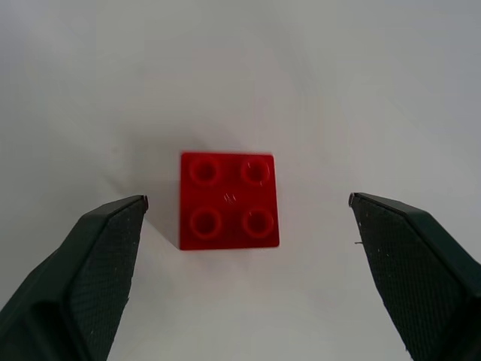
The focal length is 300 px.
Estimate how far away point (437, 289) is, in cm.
6.3
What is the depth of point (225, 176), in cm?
10.1
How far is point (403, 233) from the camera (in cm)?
7.4
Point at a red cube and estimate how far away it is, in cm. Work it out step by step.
Pixel: (228, 200)
Edge pixels: (179, 201), (276, 201)
Apparent span = 276 - 179 = 97 px
True span: about 3.3 cm
Distance from the camera = focal length * true span / apparent span = 300 * 3.3 / 97 = 10.2 cm
